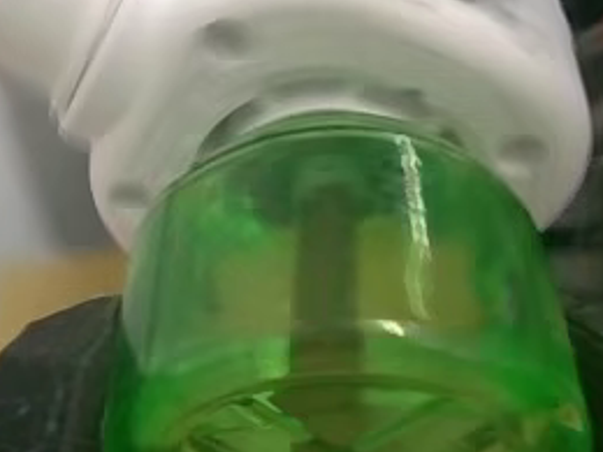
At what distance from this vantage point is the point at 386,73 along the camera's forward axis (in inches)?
3.84

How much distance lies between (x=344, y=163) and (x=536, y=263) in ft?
0.067

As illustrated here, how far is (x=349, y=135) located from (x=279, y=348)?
0.078 feet

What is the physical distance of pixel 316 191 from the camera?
84 mm

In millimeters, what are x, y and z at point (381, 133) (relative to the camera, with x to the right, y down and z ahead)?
(7, -9, 87)

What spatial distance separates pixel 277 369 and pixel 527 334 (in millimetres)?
21

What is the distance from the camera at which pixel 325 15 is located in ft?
0.294

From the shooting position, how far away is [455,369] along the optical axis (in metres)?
0.073

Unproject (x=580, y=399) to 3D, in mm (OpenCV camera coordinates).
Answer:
(23, 15, 77)

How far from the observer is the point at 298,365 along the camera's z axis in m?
0.073

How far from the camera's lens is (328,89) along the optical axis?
99mm

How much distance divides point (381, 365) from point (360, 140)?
0.93 inches

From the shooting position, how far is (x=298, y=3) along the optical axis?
3.47 inches

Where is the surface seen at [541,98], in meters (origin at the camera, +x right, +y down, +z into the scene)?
(0.025, -0.013, 0.098)

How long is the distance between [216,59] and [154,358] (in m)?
0.032

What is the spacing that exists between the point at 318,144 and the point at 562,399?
1.24 inches

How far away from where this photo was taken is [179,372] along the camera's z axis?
0.075 m

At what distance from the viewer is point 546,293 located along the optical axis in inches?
3.32
